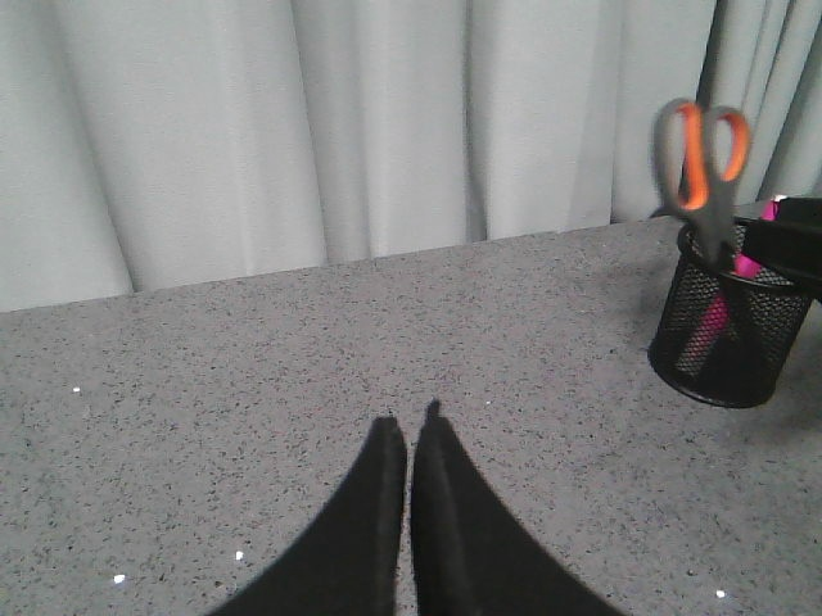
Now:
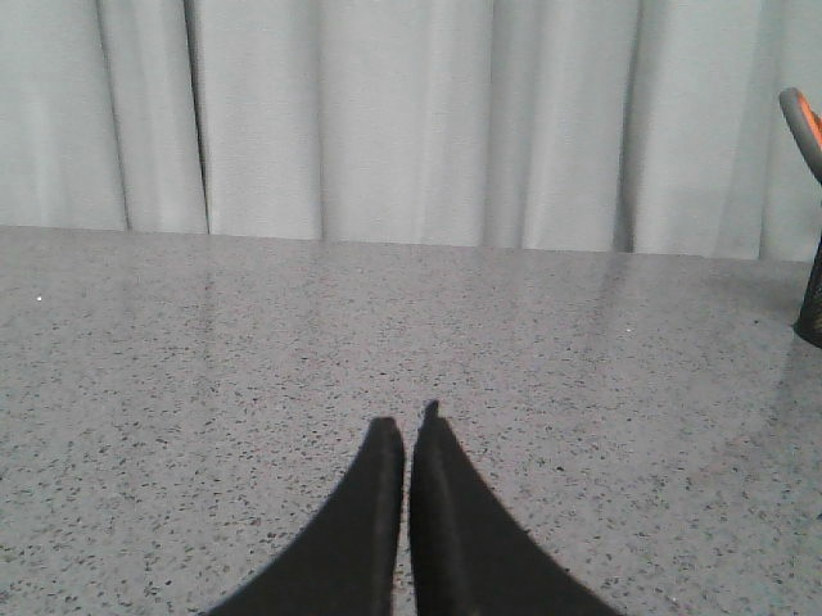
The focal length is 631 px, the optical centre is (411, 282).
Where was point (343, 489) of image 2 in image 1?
on the gripper
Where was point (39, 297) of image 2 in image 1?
out of view
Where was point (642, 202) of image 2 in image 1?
[493, 185]
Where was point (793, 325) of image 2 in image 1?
[647, 348]
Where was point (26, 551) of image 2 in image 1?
out of view
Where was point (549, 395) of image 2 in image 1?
hidden
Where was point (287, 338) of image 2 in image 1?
[100, 532]
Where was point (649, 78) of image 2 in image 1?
[486, 51]
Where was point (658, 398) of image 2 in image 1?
hidden
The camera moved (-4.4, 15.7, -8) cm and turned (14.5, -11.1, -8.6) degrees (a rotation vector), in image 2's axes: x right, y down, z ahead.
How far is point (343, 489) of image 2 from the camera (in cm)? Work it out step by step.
Same point in image 1: it moves with the camera, so can't triangulate
Estimated depth ≈ 8.6 cm
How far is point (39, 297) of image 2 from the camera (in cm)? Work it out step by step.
Same point in image 1: out of view, so can't triangulate
Estimated depth ≈ 44.8 cm
